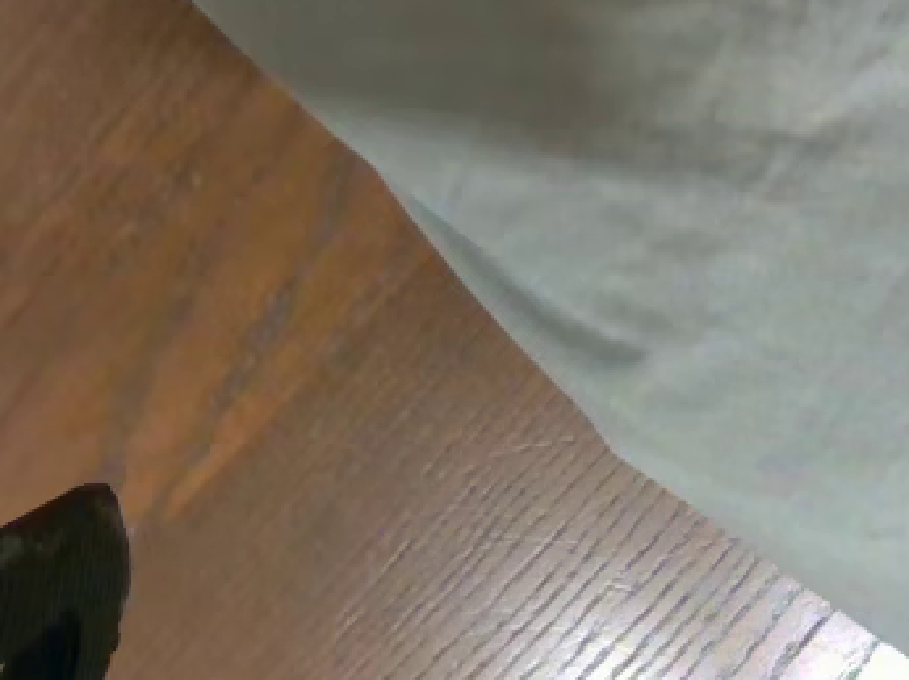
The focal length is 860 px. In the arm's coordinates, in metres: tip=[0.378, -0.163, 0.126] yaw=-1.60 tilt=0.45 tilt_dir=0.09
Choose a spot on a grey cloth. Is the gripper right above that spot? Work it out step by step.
Grey cloth: at (847, 77)
Going straight down, the gripper lands at: (565, 398)
Gap right in the image ≈ 0.061 m
Gap up in the image ≈ 0.073 m
Image right, in the arm's axes = (cos(yaw), sin(yaw)) = (cos(-1.60), sin(-1.60)) = (-0.029, -1.000)
Image up, in the arm's axes = (-sin(yaw), cos(yaw)) = (1.000, -0.029)
Move = gap right × image right + gap up × image up = 0.061 × (-0.029, -1.000) + 0.073 × (1.000, -0.029) = (0.071, -0.063) m
New position = tip + move = (0.378, -0.163) + (0.071, -0.063) = (0.449, -0.226) m
Length of the move = √(0.071² + (-0.063)²) = 0.095 m
Lined up (within 0.02 m)? 0.095 ≥ 0.02, so no
